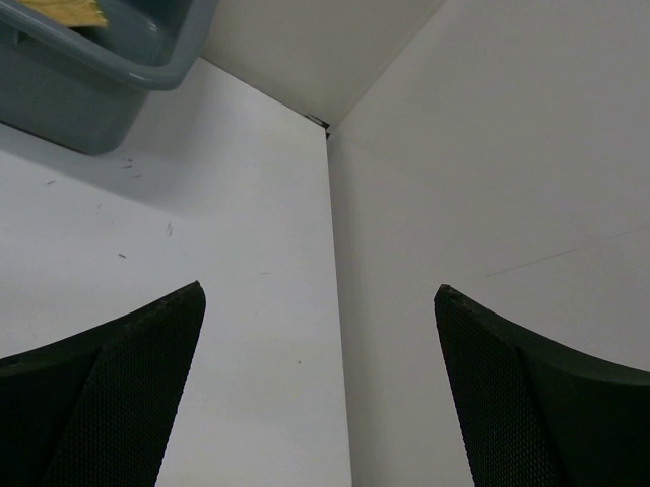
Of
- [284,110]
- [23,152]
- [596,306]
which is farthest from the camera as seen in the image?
[284,110]

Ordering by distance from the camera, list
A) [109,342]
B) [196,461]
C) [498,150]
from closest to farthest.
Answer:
[109,342], [196,461], [498,150]

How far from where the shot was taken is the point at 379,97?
0.71 metres

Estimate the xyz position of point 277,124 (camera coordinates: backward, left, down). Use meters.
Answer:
(-0.679, 0.096, -0.199)

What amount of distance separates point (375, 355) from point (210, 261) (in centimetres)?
22.8

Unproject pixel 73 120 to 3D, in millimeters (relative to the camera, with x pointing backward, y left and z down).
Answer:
(-378, 249, -116)

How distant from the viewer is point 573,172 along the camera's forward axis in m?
0.36

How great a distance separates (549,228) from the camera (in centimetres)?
36.3

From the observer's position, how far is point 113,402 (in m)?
0.09

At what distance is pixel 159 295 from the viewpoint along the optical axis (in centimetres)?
39.0

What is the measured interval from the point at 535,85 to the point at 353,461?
0.46 m

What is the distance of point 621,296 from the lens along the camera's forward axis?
0.29 m

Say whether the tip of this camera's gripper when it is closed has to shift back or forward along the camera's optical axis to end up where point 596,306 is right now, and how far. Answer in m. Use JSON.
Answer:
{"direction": "forward", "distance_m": 0.157}

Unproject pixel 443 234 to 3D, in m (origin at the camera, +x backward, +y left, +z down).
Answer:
(-0.475, -0.130, -0.007)

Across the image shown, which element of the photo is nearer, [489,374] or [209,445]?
[489,374]

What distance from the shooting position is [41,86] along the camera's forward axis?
0.35 metres

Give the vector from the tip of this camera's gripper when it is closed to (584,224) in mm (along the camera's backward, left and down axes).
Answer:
(-189, -220, -33)

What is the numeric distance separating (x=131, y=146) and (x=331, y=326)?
0.32 metres

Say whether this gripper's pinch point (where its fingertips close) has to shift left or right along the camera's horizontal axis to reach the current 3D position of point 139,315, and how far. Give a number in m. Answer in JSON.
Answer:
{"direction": "left", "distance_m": 0.047}

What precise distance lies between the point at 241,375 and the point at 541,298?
291 millimetres

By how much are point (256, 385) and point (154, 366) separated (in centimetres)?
31.4

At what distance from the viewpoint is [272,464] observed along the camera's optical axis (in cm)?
36.7

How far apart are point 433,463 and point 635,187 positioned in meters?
0.30

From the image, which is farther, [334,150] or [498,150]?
[334,150]

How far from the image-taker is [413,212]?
1.758ft

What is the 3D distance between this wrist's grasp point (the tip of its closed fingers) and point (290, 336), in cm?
32.6

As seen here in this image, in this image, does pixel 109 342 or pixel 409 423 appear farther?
pixel 409 423
